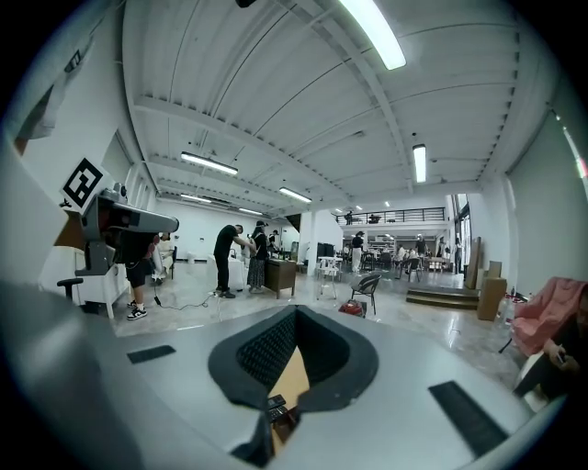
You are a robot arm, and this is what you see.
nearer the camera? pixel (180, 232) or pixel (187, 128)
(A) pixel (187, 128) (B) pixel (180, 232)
(A)
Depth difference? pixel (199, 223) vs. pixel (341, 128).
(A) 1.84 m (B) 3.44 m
(B)
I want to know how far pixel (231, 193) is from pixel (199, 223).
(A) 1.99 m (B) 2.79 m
(A)
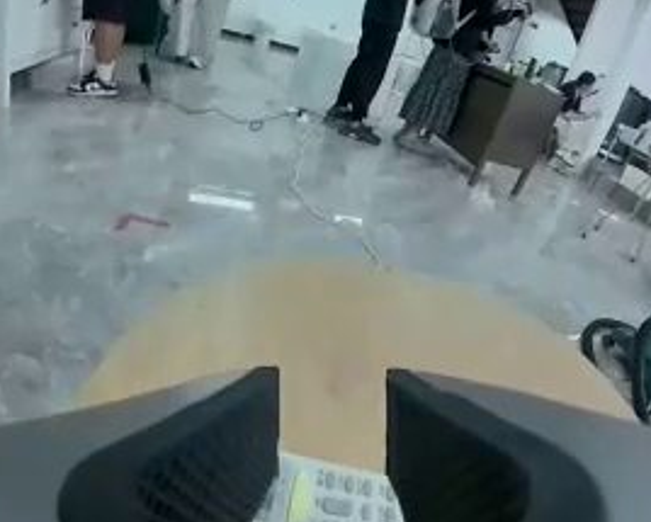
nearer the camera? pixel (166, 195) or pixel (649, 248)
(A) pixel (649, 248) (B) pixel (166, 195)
(B)
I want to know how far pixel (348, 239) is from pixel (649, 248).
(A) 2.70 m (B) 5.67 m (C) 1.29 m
(A)
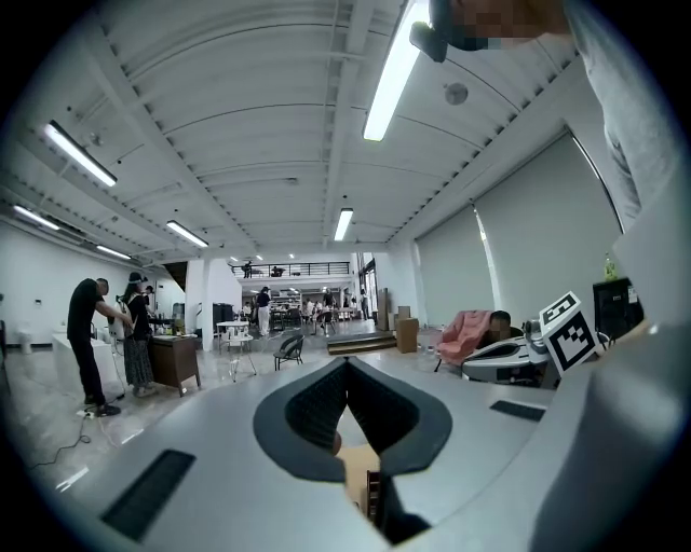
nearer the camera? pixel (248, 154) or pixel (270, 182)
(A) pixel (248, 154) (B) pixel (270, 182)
(A)
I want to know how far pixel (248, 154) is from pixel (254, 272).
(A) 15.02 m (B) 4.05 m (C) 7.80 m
(B)
